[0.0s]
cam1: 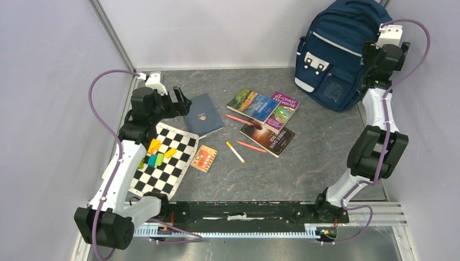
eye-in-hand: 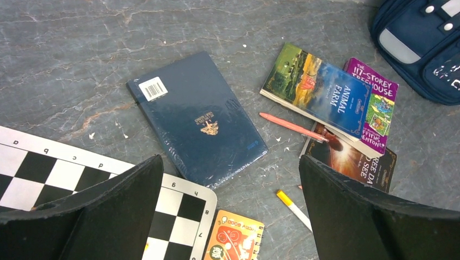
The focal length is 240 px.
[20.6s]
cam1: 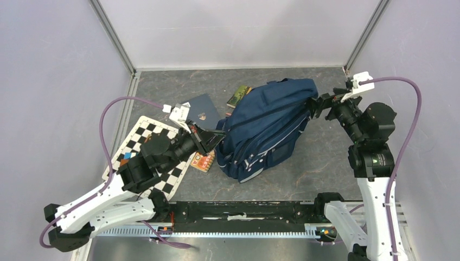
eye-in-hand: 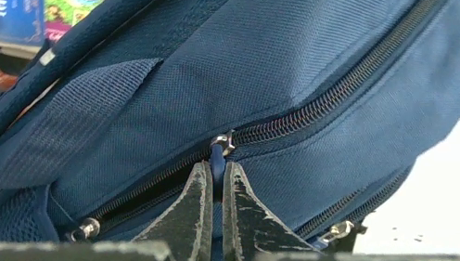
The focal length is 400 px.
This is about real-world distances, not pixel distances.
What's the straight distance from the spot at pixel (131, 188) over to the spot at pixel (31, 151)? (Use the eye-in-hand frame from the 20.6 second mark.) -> approximately 1.7 inches
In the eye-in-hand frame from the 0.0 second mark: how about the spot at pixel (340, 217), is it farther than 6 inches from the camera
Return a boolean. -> false
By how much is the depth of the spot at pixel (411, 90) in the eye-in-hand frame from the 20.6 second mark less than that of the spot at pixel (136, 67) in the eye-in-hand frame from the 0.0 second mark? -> 8.4 inches
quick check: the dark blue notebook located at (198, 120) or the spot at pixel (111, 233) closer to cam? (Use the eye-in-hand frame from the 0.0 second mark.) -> the spot at pixel (111, 233)
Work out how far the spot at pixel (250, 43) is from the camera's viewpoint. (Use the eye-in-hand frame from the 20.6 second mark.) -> approximately 6.0 inches
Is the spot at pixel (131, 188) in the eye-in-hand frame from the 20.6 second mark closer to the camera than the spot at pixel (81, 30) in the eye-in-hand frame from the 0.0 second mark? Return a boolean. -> true
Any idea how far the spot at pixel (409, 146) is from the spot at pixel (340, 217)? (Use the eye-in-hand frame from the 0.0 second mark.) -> approximately 23.6 inches
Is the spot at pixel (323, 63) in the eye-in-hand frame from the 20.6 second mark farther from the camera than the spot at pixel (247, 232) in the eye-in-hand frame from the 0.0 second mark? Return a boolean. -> false
